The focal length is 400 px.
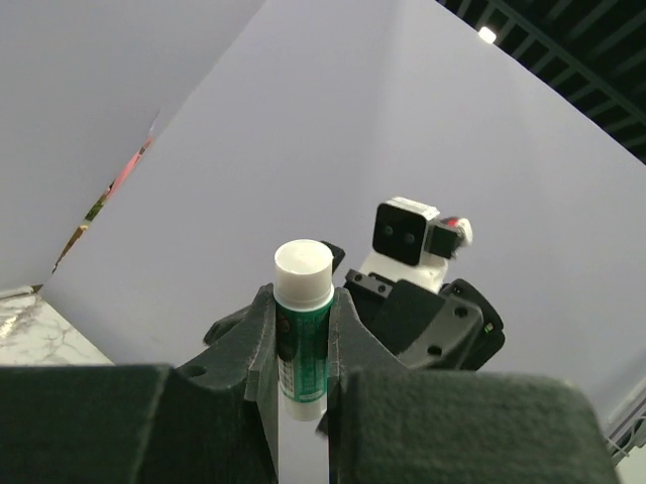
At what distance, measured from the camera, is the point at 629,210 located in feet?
2.321

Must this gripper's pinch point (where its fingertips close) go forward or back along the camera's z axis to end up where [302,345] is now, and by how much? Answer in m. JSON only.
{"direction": "back", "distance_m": 0.020}

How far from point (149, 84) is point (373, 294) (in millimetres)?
640

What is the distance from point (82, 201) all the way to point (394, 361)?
863 millimetres

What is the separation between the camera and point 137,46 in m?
0.624

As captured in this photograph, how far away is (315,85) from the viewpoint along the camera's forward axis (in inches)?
30.17

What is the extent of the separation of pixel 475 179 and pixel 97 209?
77.4cm

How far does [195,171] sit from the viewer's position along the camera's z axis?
801mm

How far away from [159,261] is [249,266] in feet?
0.632

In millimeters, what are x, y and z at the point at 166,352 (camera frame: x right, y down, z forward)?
(-333, 220, 819)

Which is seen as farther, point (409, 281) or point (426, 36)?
point (426, 36)

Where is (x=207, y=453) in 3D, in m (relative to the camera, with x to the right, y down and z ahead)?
(-0.015, 0.026, 0.050)

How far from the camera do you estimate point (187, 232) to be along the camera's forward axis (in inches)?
31.79

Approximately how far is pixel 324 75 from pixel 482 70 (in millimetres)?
297

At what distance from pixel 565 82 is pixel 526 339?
2442mm

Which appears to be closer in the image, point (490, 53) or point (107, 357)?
point (490, 53)

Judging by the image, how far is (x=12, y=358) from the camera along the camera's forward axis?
63.3 centimetres

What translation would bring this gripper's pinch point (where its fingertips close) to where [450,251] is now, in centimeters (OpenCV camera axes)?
(9.4, -1.6, 12.9)

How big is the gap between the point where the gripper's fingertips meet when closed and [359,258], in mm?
622

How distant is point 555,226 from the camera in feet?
2.374

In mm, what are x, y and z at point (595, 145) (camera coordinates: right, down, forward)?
(488, -184, 711)

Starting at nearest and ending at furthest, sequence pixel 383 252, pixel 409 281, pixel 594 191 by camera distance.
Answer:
pixel 409 281
pixel 383 252
pixel 594 191

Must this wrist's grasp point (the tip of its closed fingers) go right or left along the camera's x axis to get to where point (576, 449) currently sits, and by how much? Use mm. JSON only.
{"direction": "right", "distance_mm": 25}

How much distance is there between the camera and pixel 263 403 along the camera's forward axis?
7.1cm

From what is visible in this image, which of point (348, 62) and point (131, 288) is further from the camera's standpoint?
point (131, 288)

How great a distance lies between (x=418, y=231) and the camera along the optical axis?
277 mm

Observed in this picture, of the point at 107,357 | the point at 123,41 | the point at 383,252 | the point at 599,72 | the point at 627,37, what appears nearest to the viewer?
the point at 383,252
